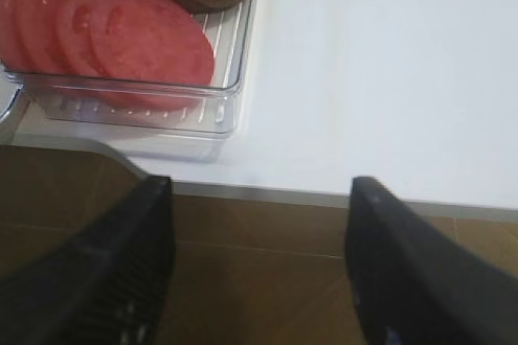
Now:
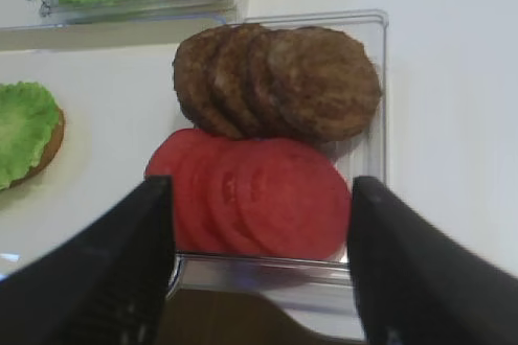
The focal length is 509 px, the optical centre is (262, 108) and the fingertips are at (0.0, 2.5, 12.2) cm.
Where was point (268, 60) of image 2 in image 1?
out of view
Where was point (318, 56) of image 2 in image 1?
out of view
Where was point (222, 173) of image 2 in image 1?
[75, 3]
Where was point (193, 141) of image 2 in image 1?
out of view
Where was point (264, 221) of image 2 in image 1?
[117, 55]
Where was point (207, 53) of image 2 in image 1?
out of view
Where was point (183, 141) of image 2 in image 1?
out of view
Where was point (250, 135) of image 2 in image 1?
out of view
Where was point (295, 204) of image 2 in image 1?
[155, 50]
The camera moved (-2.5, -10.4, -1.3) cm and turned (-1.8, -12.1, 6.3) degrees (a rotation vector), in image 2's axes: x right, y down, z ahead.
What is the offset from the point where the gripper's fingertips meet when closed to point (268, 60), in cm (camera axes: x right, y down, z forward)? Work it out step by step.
Match in image 1: out of view, so can't triangulate
Depth by eye ~ 35.8 cm
Right of the camera = (x - centre x) * depth / focal length = (268 - 262) * 35.8 / 509 = 0.4 cm
Down from the camera = (y - centre y) * depth / focal length = (60 - 108) * 35.8 / 509 = -3.4 cm
Offset = (right, down, depth) - fingertips = (0.4, -3.4, 35.8) - (0.0, 2.5, 12.2) = (0.4, -5.9, 23.6) cm
Between the fingers? no
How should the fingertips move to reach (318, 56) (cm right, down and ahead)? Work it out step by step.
Match in image 1: out of view, so can't triangulate
Depth by eye ~ 37.0 cm
Right of the camera = (x - centre x) * depth / focal length = (318 - 262) * 37.0 / 509 = 4.1 cm
Down from the camera = (y - centre y) * depth / focal length = (56 - 108) * 37.0 / 509 = -3.8 cm
Offset = (right, down, depth) - fingertips = (4.1, -3.8, 37.0) - (0.0, 2.5, 12.2) = (4.1, -6.3, 24.8) cm
Between the fingers? no
